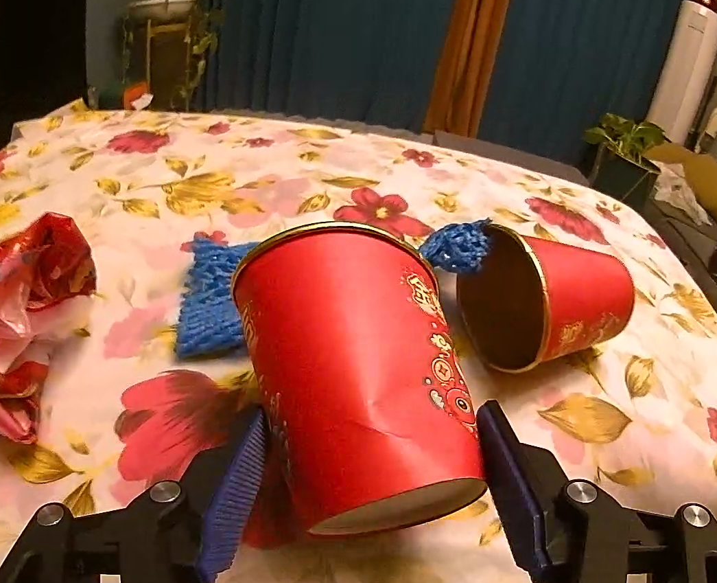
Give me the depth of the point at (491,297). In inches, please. The camera is 7.9 in from the point at (491,297).
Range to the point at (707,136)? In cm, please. Its depth is about 209.5 cm.
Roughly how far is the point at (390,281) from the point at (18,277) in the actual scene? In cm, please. Somewhere around 13.7 cm.
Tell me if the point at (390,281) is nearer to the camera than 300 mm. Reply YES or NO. YES.
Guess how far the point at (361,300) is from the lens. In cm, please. I'd estimate 11.5 cm.
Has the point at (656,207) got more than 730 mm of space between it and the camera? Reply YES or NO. YES.
